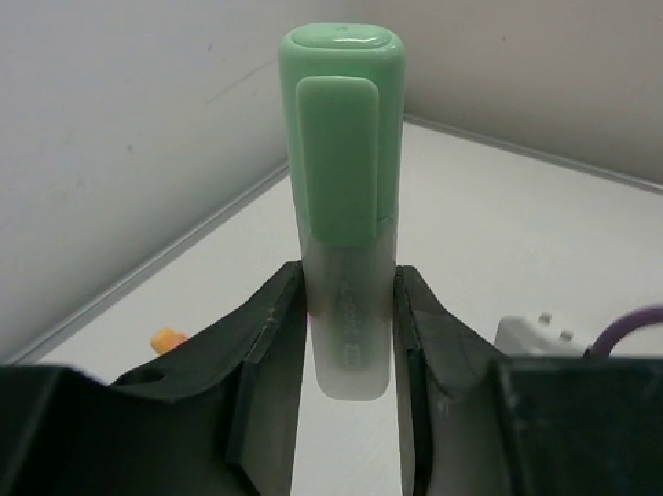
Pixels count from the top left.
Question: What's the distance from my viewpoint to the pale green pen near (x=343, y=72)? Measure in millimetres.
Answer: The pale green pen near (x=343, y=72) lies at roughly 94 mm from the camera.

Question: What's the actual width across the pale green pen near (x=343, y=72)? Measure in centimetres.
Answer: The pale green pen near (x=343, y=72) is roughly 2.2 cm across.

